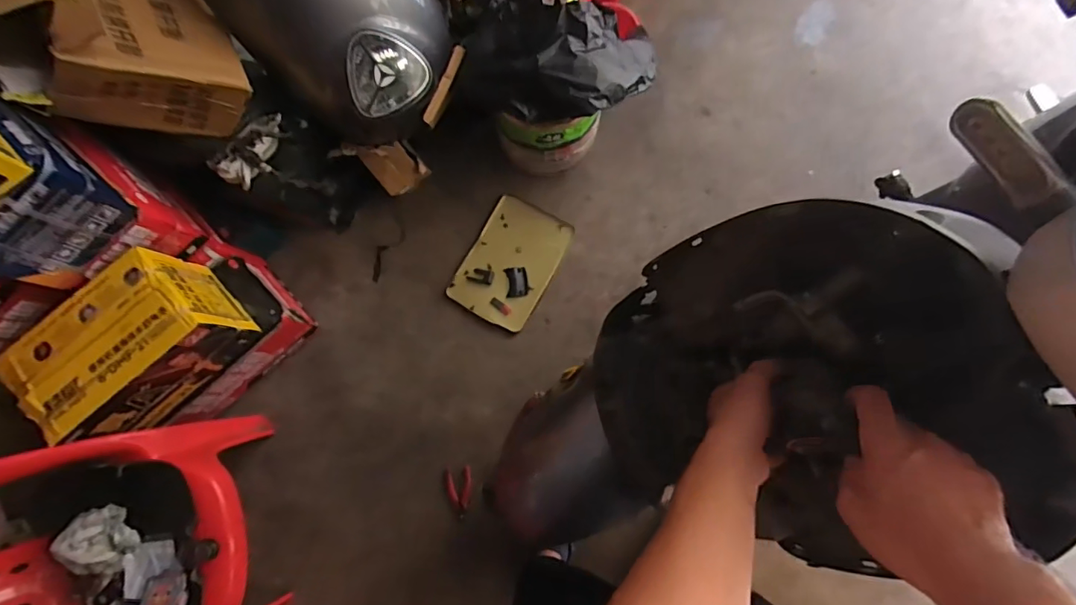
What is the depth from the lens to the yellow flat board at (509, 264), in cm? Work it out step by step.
Opposite edges: (540, 209), (478, 317)
Actual size parallel to the image plane ≈ 30.1 cm
Apparent size = √((540 - 478)² + (317 - 209)²) = 125 px
Focal length ≈ 530 px
Distance = focal length · actual size / apparent size = 530 · 30.1 / 125 = 127.6 cm
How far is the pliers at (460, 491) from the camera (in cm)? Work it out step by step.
Opposite edges: (450, 470), (459, 517)
Actual size parallel to the image plane ≈ 11.3 cm
Apparent size = √((459 - 450)² + (517 - 470)²) = 48 px
Distance = focal length · actual size / apparent size = 530 · 11.3 / 48 = 124.8 cm
